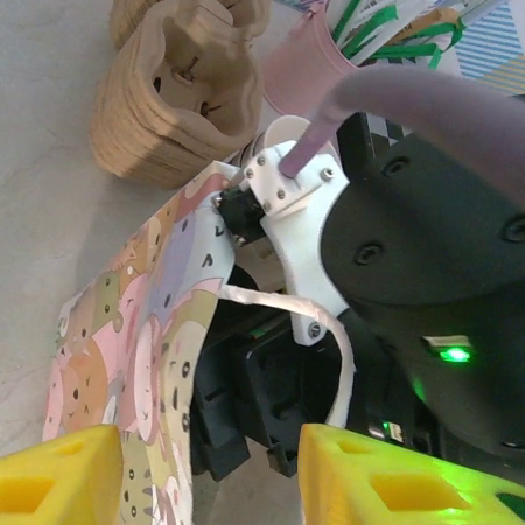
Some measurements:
What is the current distance between the fingertips and the brown cup carrier seen at column 179, row 98?
Answer:
roughly 33.4 centimetres
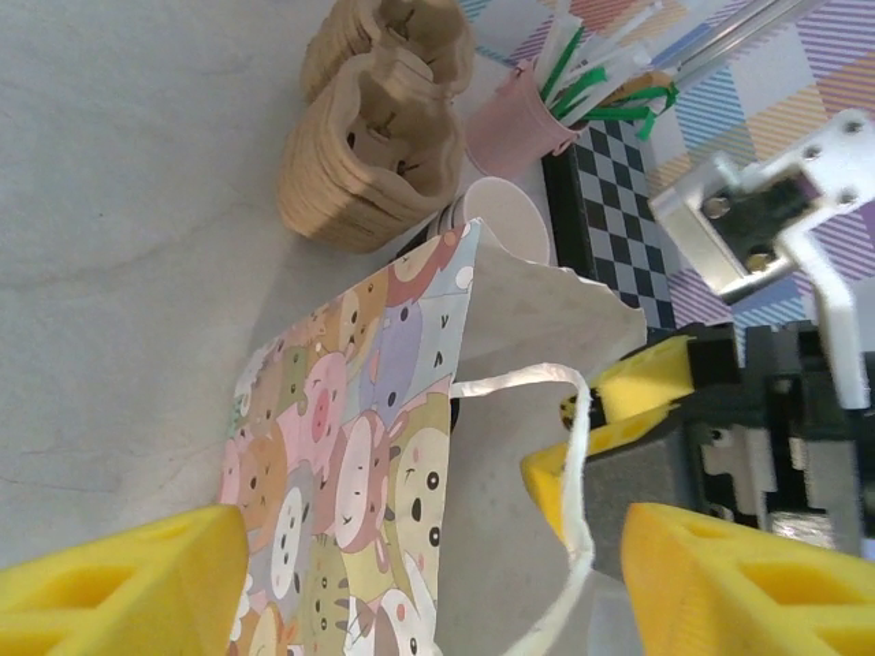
What is the current distance between the fingertips and the bag seen at column 338, row 457?
Answer:
roughly 13.7 centimetres
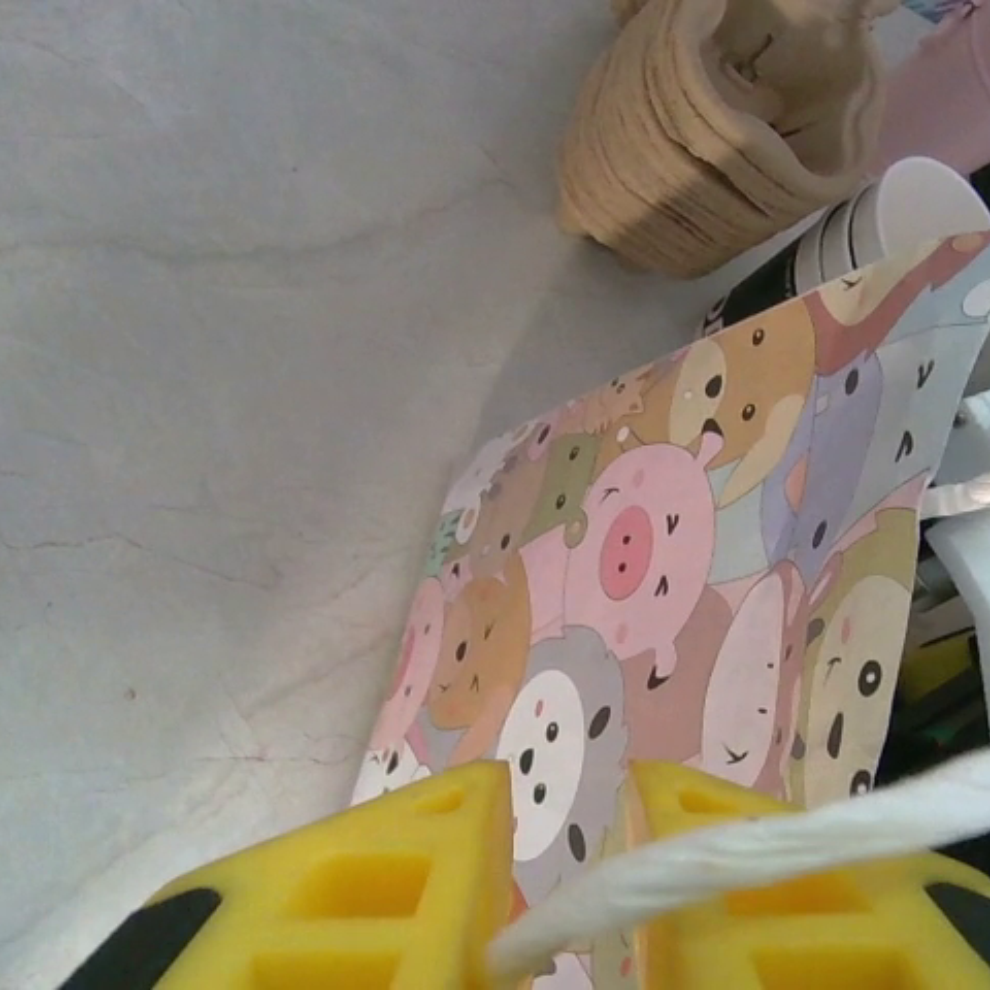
What is the current distance between the fingertips and the cartoon-animal paper bag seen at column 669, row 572?
Answer:
roughly 10.2 centimetres
